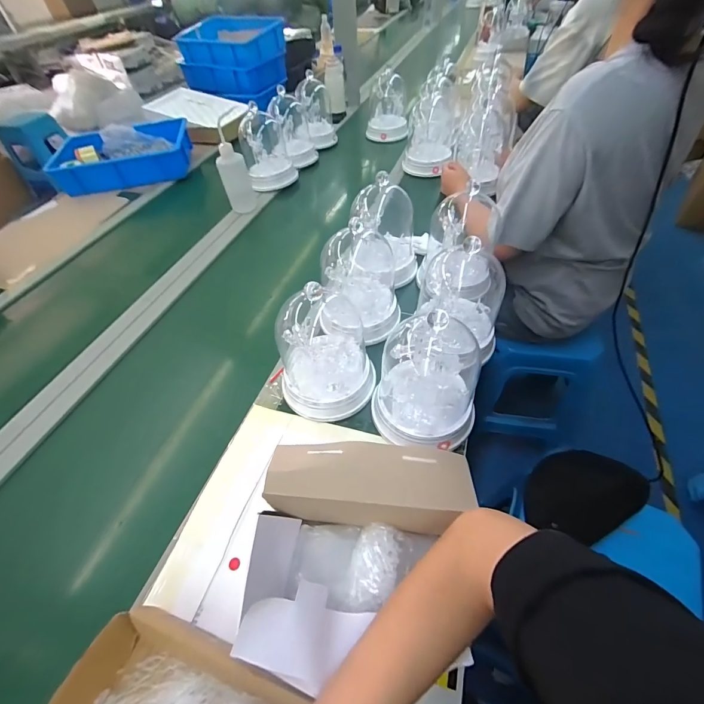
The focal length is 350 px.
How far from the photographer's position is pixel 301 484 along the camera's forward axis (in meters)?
0.38

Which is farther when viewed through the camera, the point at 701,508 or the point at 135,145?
the point at 135,145

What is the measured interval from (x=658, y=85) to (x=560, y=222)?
0.22m

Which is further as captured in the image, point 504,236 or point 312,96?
point 312,96

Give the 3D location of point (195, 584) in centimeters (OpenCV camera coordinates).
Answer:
(-18.8, 27.9, 42.5)

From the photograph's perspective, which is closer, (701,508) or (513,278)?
(513,278)

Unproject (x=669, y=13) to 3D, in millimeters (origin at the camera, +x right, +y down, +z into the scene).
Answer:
(441, -470, 491)

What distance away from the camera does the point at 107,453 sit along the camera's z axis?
0.77 m

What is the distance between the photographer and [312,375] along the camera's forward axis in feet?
1.81

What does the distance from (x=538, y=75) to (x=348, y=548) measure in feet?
4.96

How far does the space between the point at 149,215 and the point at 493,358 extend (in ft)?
3.66

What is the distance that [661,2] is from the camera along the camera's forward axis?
1.649ft

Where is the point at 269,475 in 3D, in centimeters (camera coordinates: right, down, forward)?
(-8.7, 13.0, 37.4)

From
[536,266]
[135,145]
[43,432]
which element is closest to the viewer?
[43,432]

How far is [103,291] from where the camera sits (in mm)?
1057

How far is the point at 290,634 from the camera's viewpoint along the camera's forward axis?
1.023 ft

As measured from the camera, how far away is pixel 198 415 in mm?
1295

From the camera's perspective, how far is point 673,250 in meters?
1.92

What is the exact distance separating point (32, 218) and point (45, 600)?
41.00 inches

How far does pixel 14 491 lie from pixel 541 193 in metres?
1.01

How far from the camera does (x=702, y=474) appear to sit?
108.8 cm

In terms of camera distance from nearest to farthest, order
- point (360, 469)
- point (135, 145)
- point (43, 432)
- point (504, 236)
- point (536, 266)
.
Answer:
point (360, 469), point (43, 432), point (504, 236), point (536, 266), point (135, 145)

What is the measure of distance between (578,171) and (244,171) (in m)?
0.78
